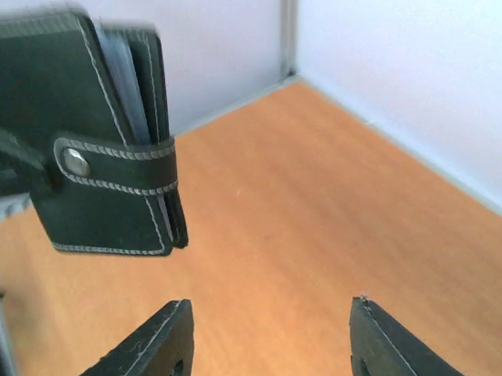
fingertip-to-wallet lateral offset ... left: 0.073 m
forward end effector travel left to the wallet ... 0.057 m
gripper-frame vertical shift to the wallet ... up: 0.036 m
